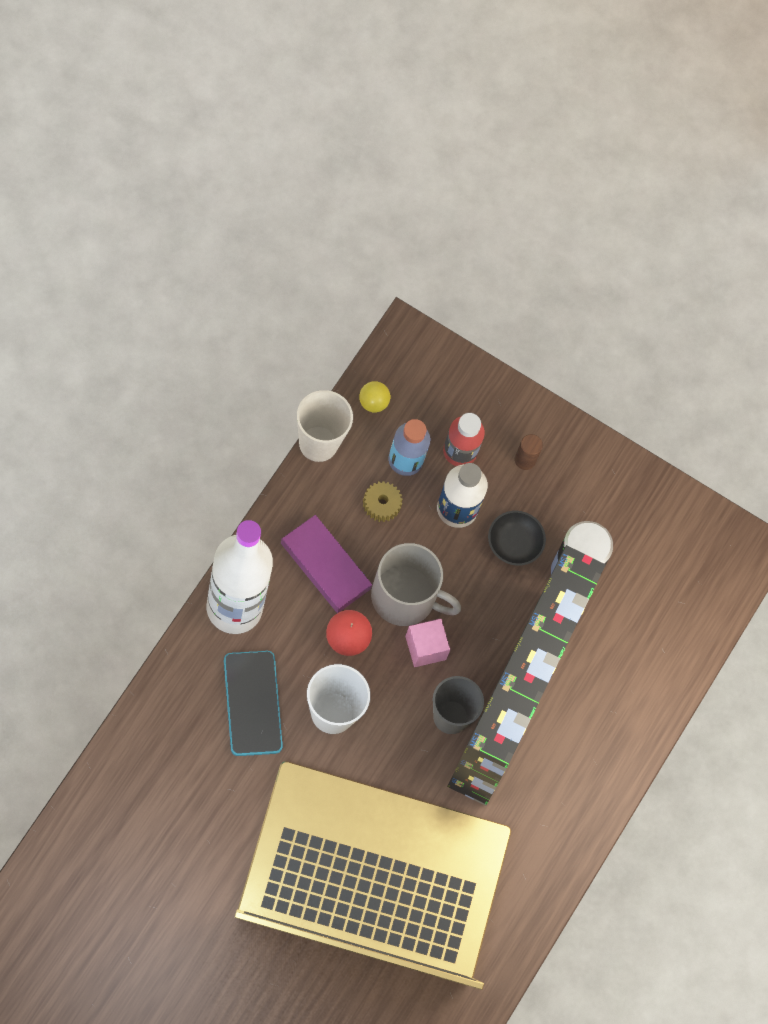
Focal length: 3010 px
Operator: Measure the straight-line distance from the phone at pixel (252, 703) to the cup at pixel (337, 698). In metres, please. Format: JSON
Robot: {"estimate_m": 0.11}
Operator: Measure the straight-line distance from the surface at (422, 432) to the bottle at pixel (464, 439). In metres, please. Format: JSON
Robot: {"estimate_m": 0.07}
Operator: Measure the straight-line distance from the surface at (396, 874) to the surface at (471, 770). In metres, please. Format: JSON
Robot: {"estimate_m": 0.18}
